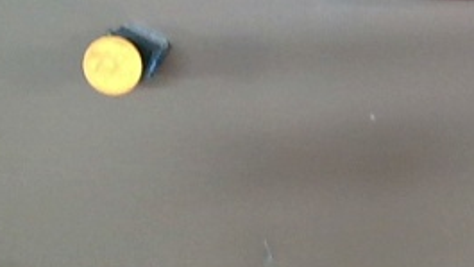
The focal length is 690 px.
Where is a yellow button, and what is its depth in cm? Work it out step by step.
Pixel: (111, 61)
Edges: (91, 44), (132, 86)
Apparent size = √((132 − 91)² + (86 − 44)²) = 59 px
Physical size ≈ 4.0 cm
Distance from the camera = focal length × physical size / apparent size = 690 × 4.0 / 59 = 46.8 cm
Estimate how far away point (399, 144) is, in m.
0.549
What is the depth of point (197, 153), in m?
0.549
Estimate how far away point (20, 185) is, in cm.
55.4
